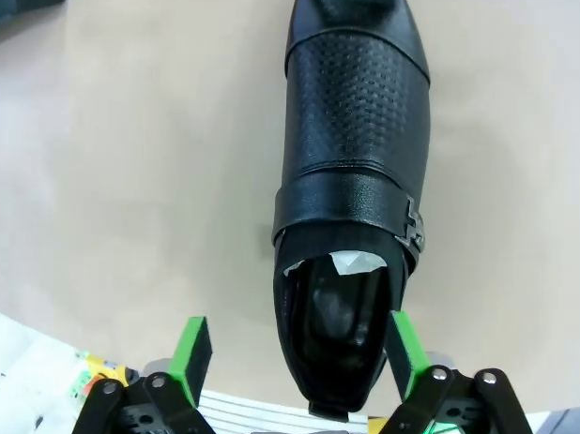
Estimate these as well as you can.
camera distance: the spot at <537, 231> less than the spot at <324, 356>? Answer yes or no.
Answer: no
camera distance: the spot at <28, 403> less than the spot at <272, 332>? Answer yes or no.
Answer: no
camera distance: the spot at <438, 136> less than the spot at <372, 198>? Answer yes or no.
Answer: no
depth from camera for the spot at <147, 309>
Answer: approx. 29.5 cm
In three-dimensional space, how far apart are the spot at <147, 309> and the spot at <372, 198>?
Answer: approx. 24.7 cm
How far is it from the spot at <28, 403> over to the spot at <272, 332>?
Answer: approx. 50.8 cm
